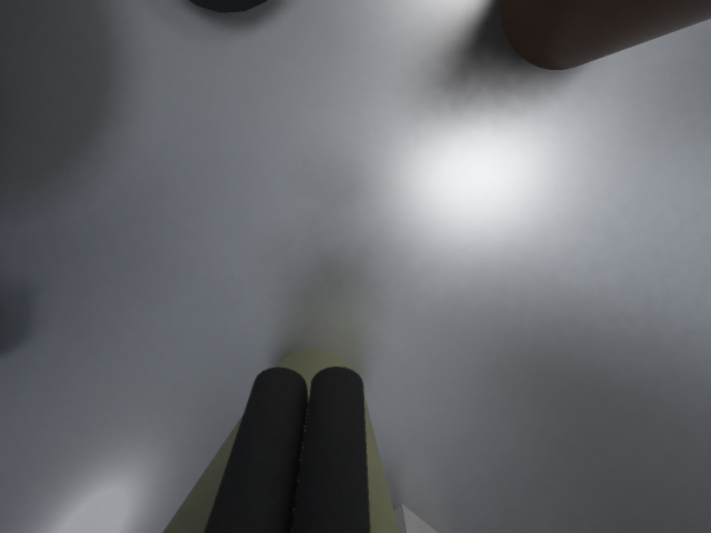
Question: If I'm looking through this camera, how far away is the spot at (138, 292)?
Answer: 15.2 centimeters

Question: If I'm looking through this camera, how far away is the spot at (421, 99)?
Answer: 13.6 centimeters

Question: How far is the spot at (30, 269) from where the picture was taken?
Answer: 14.9 centimeters

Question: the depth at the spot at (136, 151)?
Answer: 13.9 centimeters

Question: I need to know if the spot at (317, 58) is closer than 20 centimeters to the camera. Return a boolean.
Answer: true

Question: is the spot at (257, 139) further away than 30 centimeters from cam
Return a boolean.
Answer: false

